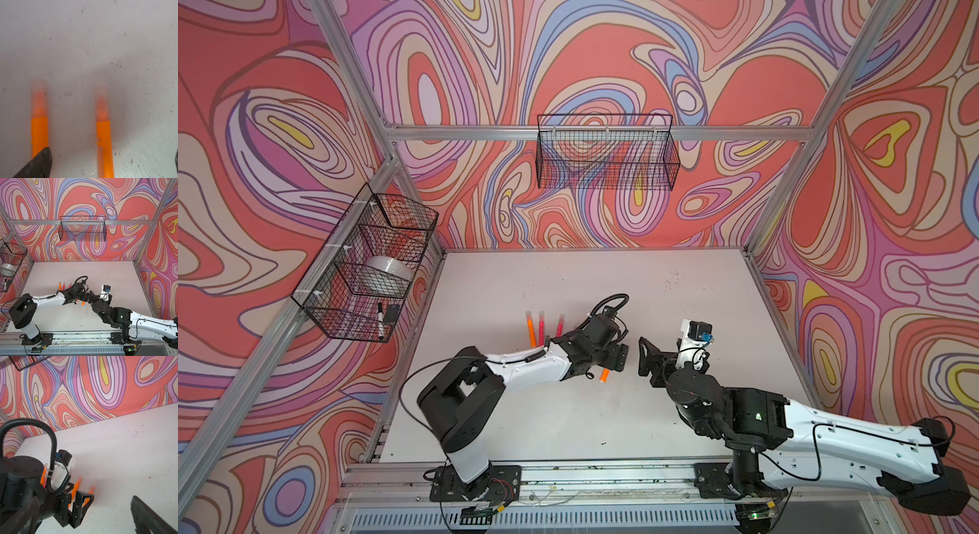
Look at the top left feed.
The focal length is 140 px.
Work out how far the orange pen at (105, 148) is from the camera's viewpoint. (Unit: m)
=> 0.15
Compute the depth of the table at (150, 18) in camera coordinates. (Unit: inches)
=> 7
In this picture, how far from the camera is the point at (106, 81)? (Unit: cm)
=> 17
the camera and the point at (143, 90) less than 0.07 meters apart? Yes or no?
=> no
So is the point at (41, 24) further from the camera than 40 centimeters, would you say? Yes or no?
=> no
